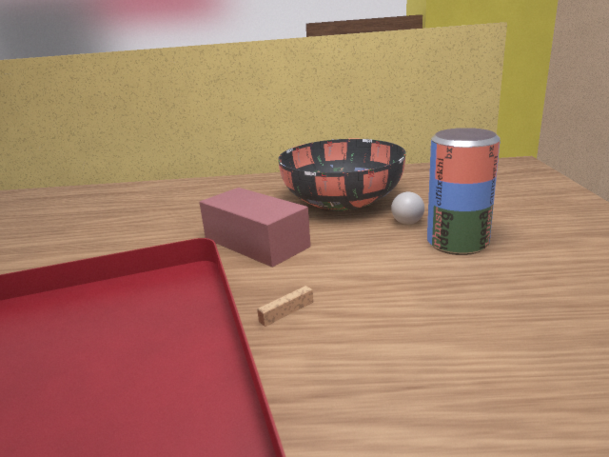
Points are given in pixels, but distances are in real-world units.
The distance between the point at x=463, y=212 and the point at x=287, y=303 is 20.2 cm.
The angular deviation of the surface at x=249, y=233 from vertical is 0°.
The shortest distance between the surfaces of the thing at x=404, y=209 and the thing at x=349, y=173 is 1.7 cm.
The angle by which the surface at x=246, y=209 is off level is 0°.
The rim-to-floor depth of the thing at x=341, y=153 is 6.4 cm.
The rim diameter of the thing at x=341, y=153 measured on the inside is 16.8 cm.
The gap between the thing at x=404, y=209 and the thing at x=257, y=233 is 11.1 cm.
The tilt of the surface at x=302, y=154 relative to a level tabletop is 84°.
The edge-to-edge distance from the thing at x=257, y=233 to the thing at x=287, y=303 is 7.4 cm.
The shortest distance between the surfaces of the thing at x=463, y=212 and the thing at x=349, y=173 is 6.9 cm.
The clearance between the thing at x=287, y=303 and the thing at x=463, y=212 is 15.9 cm.
